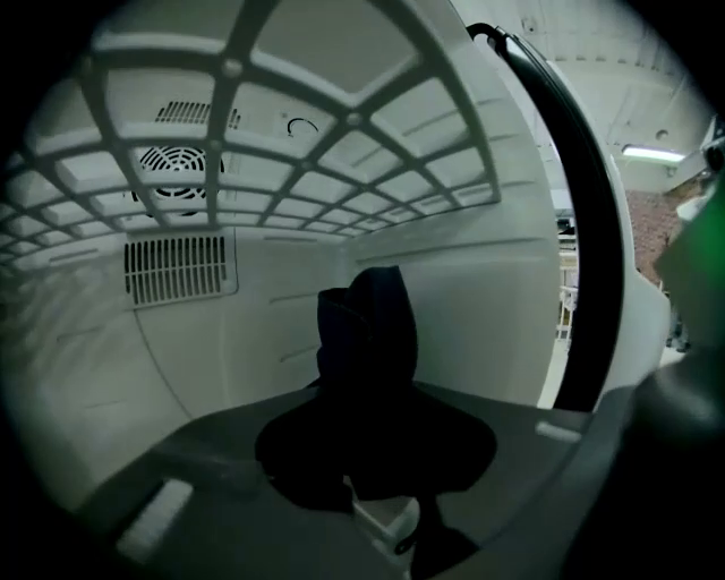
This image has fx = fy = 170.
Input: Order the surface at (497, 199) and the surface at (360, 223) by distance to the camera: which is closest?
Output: The surface at (497, 199)
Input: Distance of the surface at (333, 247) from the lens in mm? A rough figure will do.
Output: 184 mm
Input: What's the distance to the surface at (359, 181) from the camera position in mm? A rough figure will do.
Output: 73 mm
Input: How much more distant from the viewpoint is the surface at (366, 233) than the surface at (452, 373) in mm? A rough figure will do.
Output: 43 mm
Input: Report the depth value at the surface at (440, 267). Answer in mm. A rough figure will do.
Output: 131 mm
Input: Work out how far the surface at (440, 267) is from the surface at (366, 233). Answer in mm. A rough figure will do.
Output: 85 mm
